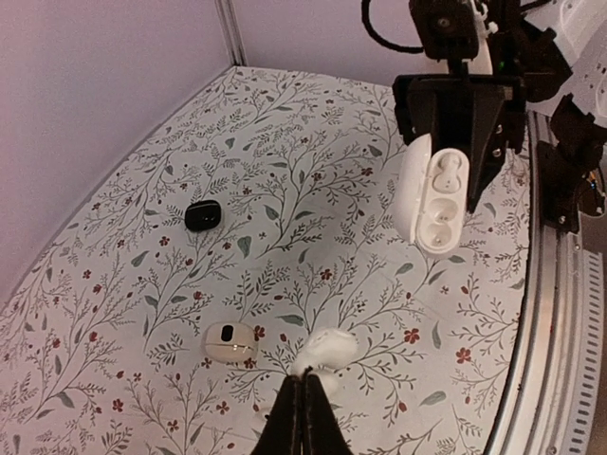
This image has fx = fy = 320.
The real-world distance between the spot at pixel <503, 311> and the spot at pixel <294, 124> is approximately 447 mm.
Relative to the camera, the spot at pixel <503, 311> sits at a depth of 318 mm.
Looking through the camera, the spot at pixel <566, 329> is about 285 mm away.
